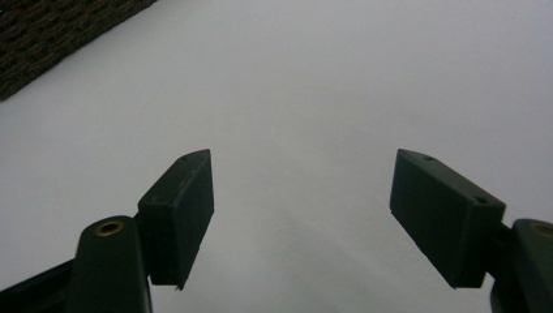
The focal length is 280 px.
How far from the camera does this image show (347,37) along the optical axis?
251mm

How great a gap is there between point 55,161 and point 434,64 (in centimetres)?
31.9

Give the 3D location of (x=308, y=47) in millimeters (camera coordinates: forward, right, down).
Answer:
(252, 29, -98)

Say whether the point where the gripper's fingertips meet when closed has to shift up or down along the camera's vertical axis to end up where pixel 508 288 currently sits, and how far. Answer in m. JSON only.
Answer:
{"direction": "down", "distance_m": 0.022}

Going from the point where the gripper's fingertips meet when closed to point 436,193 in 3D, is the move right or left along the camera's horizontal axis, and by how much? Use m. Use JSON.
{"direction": "right", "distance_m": 0.036}

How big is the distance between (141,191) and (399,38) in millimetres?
242

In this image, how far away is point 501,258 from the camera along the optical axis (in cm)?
6.7

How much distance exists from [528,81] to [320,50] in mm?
153

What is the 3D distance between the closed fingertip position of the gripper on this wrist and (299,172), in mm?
80

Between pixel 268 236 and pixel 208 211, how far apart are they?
8.5 centimetres

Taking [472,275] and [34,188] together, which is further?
[34,188]

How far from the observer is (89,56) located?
0.303 m

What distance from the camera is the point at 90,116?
25.7 centimetres

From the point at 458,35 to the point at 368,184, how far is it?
0.157 m

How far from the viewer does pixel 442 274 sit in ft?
0.257

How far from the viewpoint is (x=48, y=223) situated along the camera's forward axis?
0.207 metres

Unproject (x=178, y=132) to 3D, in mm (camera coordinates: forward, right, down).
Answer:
(229, -79, -20)

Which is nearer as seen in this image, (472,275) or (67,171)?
(472,275)

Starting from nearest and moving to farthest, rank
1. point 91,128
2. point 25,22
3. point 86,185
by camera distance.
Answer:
point 86,185, point 91,128, point 25,22

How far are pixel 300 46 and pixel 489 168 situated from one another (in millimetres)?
173

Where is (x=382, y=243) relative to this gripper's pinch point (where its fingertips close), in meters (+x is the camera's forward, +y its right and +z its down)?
(0.048, 0.052, 0.041)

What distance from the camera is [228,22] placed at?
0.956 feet

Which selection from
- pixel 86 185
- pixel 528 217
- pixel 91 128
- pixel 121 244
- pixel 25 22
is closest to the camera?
pixel 121 244

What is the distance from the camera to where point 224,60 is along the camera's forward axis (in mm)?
263

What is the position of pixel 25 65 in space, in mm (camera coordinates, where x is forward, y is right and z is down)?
(287, -255, -93)

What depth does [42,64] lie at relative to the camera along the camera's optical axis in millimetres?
296
